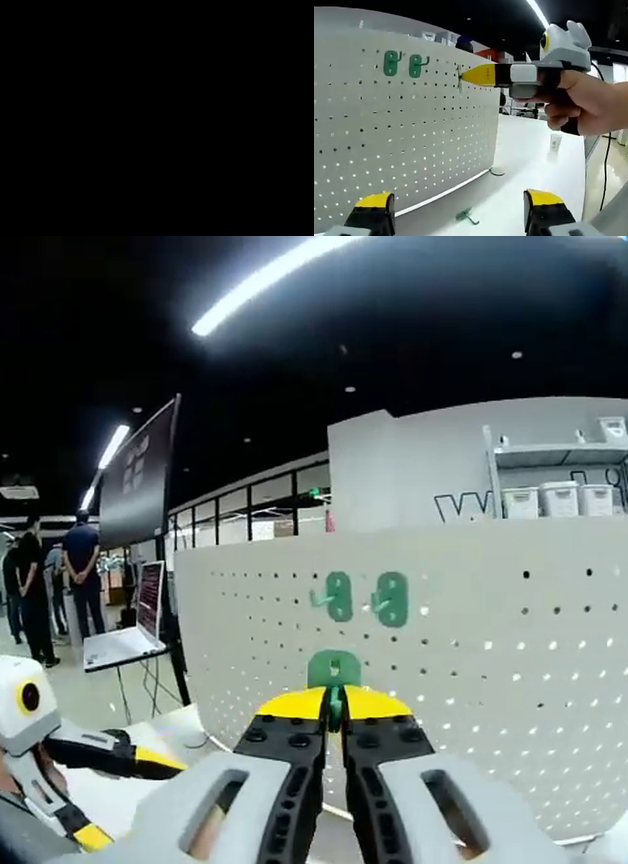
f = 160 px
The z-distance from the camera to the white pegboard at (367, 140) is 21.6 cm.
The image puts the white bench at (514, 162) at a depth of 61.8 cm.
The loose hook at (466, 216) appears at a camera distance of 30.3 cm.
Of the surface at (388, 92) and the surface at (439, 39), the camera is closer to the surface at (388, 92).
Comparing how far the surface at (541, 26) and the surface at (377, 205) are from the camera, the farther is the surface at (541, 26).
